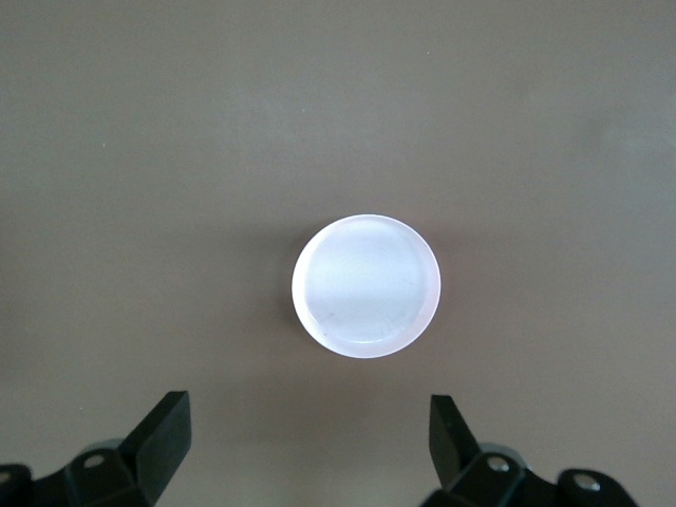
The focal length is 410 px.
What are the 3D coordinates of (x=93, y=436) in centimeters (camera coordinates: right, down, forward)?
(-33.8, 24.9, 55.4)

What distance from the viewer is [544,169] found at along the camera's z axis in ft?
1.638

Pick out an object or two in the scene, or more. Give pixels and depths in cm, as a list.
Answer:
- pink plate (364,285): 52.0 cm

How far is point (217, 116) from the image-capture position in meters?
0.476

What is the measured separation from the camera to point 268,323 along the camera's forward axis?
529mm

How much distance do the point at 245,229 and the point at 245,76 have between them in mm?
178

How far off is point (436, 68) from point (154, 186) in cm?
36.2

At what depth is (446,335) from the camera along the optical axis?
53.9 cm

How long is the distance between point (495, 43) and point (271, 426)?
55.9cm

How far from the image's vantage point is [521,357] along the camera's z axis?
0.548 m

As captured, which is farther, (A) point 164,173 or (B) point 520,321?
(B) point 520,321

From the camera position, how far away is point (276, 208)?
500mm

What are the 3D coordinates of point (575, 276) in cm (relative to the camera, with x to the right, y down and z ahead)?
(30.5, 2.7, 52.8)

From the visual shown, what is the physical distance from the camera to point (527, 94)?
0.481 meters

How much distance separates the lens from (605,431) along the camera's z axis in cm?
57.3

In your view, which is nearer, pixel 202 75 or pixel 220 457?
pixel 202 75

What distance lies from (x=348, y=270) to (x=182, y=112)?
0.893 feet
